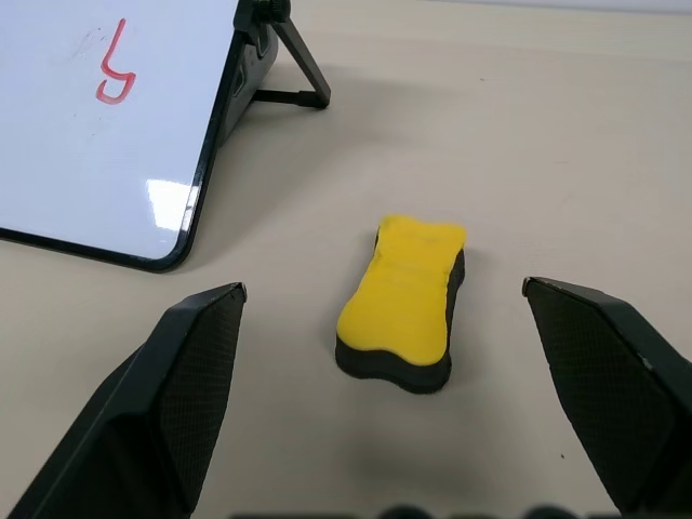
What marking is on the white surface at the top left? A curvy red handwritten stroke
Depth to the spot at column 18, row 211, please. 197 mm
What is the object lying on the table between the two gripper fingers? A whiteboard eraser
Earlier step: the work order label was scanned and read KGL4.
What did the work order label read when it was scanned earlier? The work order label read KGL4.
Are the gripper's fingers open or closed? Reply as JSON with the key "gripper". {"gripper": "open"}
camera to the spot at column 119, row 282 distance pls 183 mm
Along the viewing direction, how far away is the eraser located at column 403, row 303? 147 mm
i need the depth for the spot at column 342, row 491 122 mm
